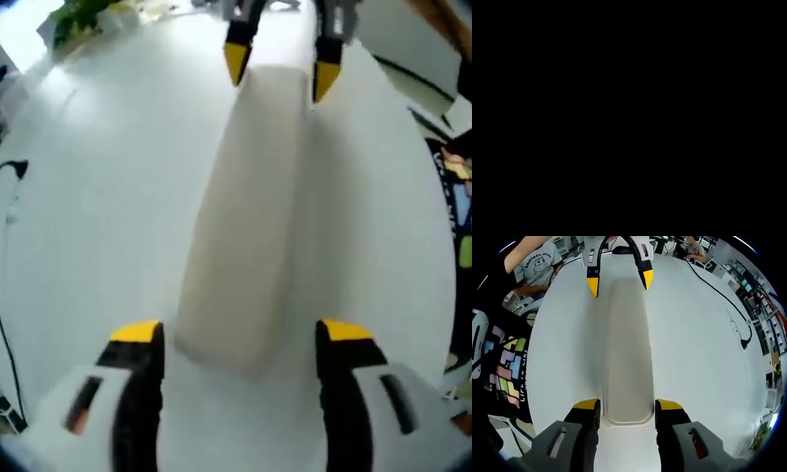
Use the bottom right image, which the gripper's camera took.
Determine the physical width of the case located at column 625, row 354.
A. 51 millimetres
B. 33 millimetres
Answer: A
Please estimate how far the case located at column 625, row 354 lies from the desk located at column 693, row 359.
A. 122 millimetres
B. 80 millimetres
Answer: A
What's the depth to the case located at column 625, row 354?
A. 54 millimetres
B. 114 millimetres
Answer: B
